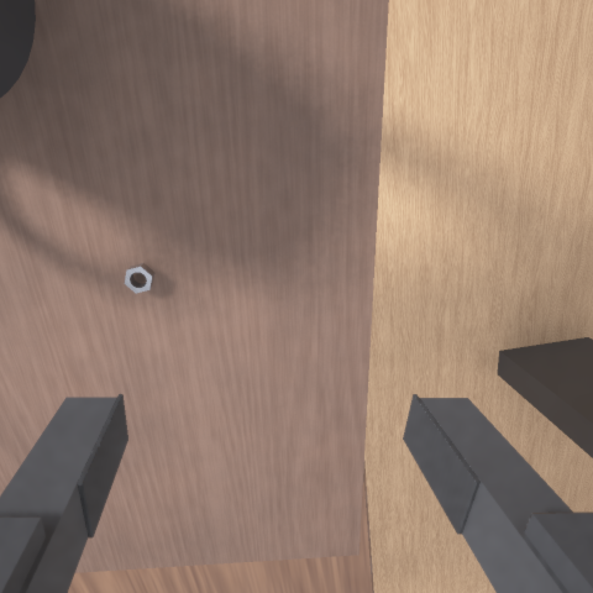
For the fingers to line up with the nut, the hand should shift 6.0 centimetres left.
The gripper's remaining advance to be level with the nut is 9.7 centimetres.
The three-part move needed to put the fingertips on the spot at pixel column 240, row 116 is 0.6 centimetres left, 8.2 centimetres up and 10.0 centimetres forward.
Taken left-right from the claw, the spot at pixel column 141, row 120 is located 5.0 centimetres left.
